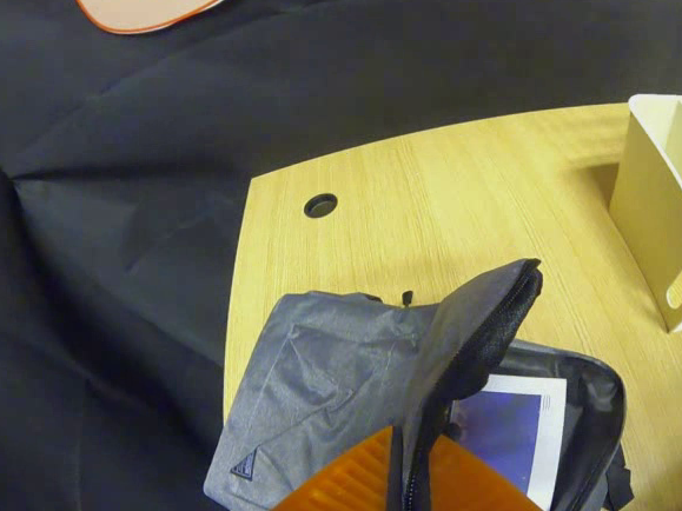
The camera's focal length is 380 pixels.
Operator: Please tell me whether the point at column 184, row 194 or the point at column 244, row 469 is farther from the camera. Answer in a sentence.
Robot: Of the two, the point at column 184, row 194 and the point at column 244, row 469, the farther is the point at column 184, row 194.
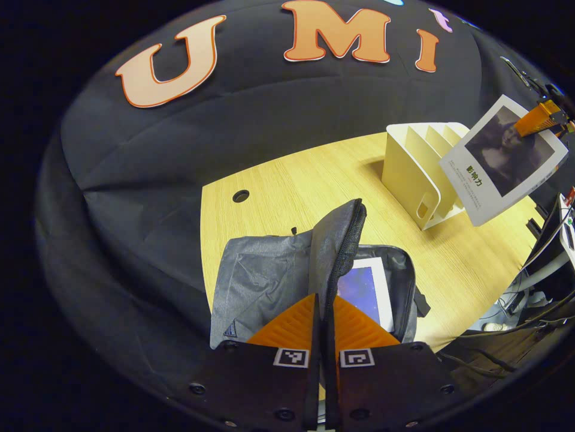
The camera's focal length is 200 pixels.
Operator: Please tell me whether the point at column 420, row 319 or the point at column 338, row 111 is farther from the camera. Answer in a sentence.
Robot: Of the two, the point at column 420, row 319 and the point at column 338, row 111, the farther is the point at column 338, row 111.
